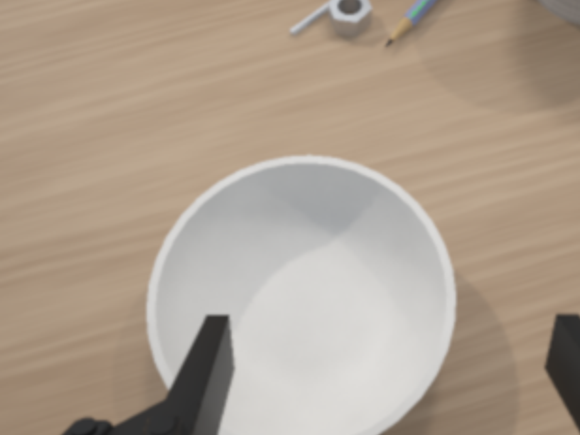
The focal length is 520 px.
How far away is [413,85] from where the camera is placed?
24.7 centimetres

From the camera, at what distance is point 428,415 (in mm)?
188

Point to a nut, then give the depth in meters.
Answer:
(345, 6), 0.267 meters

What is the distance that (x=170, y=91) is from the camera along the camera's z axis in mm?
264

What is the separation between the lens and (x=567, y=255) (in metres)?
0.204

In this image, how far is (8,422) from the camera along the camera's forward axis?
0.208 meters

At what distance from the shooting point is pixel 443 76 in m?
0.247

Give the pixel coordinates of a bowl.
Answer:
(307, 302)
